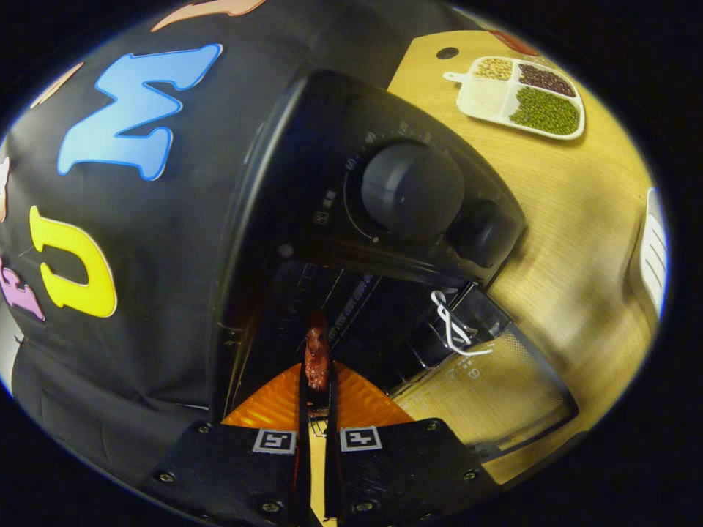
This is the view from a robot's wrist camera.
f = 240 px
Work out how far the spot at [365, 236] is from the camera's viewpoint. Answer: The spot at [365, 236] sits 88 millimetres from the camera.
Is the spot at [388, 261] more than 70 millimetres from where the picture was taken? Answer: yes
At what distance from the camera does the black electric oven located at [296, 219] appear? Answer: The distance between the lens and the black electric oven located at [296, 219] is 75 millimetres.
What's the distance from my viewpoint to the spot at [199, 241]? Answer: From where the picture was taken, the spot at [199, 241] is about 363 millimetres away.
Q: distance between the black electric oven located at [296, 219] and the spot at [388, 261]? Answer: Between the black electric oven located at [296, 219] and the spot at [388, 261], the distance is 46 millimetres.
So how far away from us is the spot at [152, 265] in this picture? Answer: The spot at [152, 265] appears at a camera distance of 339 millimetres.
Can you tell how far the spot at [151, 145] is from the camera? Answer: In this image, the depth of the spot at [151, 145] is roughly 238 millimetres.
